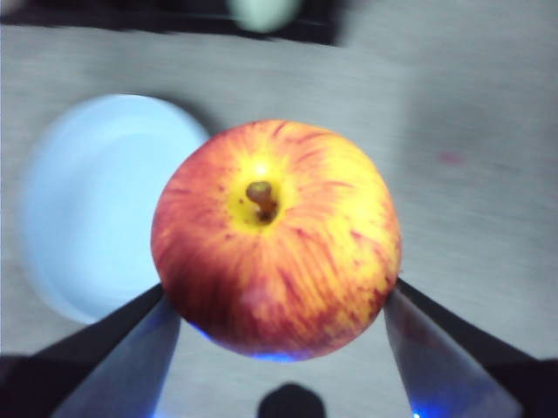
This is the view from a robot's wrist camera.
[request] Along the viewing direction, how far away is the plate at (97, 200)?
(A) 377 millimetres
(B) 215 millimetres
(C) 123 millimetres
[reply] (A) 377 millimetres
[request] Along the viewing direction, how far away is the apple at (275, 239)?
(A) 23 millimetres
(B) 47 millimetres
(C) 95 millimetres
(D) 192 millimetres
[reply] (C) 95 millimetres
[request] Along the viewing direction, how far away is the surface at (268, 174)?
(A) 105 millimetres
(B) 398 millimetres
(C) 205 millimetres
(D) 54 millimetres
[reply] (A) 105 millimetres
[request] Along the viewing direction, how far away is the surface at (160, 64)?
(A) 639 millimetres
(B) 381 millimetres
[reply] (B) 381 millimetres
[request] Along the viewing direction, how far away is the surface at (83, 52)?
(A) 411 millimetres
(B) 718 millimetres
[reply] (A) 411 millimetres
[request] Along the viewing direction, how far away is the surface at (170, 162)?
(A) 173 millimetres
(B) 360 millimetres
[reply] (B) 360 millimetres
